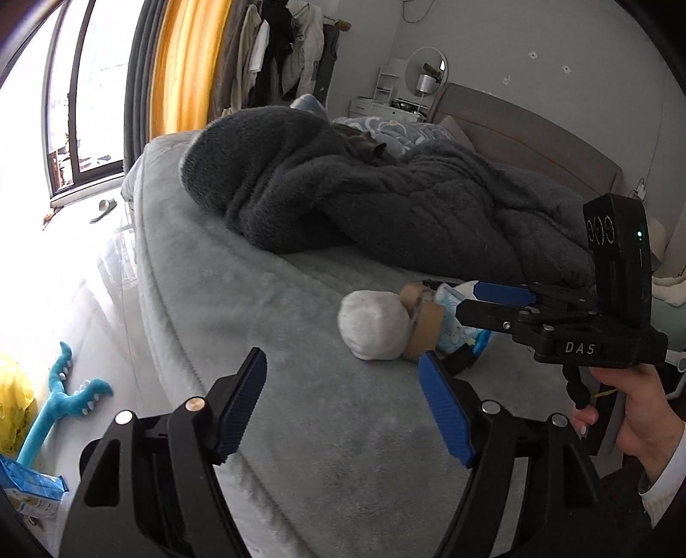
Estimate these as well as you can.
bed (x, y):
300,429
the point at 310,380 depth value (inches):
7.6
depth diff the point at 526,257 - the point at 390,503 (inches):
9.9
